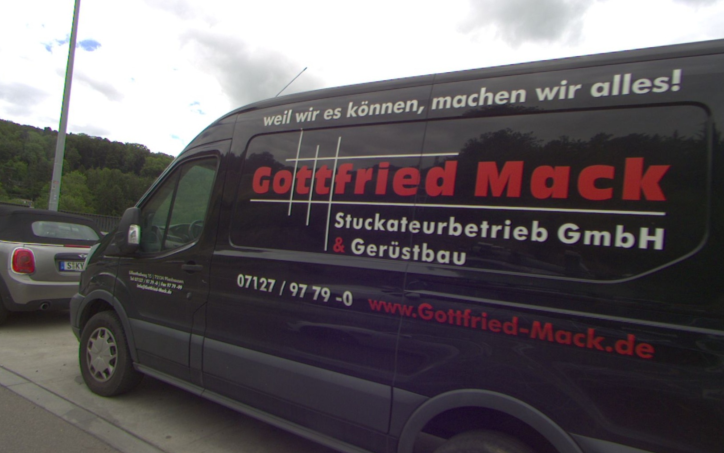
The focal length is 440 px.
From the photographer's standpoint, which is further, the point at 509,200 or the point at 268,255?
the point at 268,255

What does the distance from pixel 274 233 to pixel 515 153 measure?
4.82 feet

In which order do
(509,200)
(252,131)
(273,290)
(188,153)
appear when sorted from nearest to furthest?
(509,200) → (273,290) → (252,131) → (188,153)

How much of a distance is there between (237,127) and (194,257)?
3.07ft

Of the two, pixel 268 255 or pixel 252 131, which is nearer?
pixel 268 255

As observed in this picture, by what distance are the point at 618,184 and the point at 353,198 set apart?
4.21 ft

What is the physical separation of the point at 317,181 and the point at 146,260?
177 centimetres

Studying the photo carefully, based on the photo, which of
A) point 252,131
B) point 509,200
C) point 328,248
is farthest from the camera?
point 252,131

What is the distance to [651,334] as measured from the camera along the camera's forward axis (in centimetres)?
167

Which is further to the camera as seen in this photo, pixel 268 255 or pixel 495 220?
pixel 268 255

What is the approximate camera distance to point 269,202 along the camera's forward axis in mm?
2887

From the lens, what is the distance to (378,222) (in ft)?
7.85

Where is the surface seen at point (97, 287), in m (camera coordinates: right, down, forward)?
(-2.30, 0.51, 3.80)

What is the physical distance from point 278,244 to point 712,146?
85.2 inches

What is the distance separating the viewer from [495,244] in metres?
2.06

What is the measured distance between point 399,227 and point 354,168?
469 millimetres

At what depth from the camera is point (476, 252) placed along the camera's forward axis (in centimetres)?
205

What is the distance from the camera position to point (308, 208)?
2.55 m

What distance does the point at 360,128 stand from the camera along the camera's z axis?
8.13 feet

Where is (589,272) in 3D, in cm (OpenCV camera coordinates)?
(96, 19, 185)

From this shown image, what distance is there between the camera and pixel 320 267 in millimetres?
2540

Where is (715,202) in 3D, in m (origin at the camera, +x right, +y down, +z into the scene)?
(1.31, -0.08, 1.64)

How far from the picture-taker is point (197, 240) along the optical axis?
321 cm
